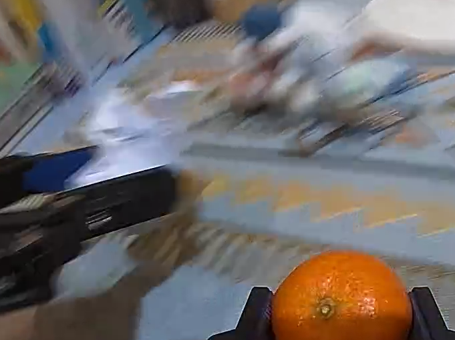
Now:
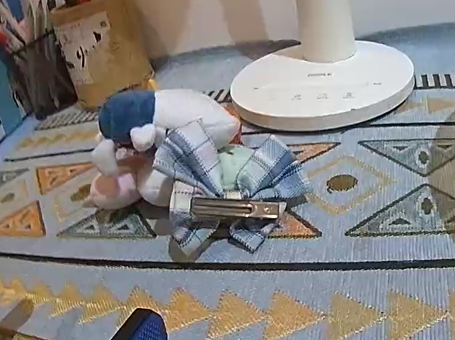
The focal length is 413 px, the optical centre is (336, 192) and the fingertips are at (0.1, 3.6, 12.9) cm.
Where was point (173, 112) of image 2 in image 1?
[304, 29]
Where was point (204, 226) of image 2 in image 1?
[325, 124]
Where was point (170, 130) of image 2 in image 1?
[299, 40]
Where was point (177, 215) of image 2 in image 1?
[301, 113]
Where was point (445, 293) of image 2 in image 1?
out of view
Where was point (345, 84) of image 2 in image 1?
out of view
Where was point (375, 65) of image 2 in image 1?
out of view
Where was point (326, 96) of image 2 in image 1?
[452, 27]
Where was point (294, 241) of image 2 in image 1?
[407, 145]
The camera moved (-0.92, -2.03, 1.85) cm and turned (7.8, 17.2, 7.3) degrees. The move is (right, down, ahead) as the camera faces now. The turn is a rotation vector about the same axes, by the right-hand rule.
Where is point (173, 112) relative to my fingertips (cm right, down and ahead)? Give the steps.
In image 1: (304, 29)
Lens distortion: too large to triangulate
Depth ≈ 20.1 cm
Right of the camera ≈ -8.5 cm
Down from the camera ≈ -4.2 cm
Offset = (right, down, depth) - fingertips = (-8.5, -4.2, 20.1) - (0.1, 3.6, 12.9) = (-8.6, -7.8, 7.2) cm
Between the fingers? no
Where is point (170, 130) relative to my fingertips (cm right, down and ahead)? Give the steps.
In image 1: (299, 40)
Lens distortion: too large to triangulate
Depth ≈ 19.7 cm
Right of the camera ≈ -8.5 cm
Down from the camera ≈ -3.2 cm
Offset = (right, down, depth) - fingertips = (-8.5, -3.2, 19.7) - (0.1, 3.6, 12.9) = (-8.6, -6.8, 6.8) cm
Between the fingers? no
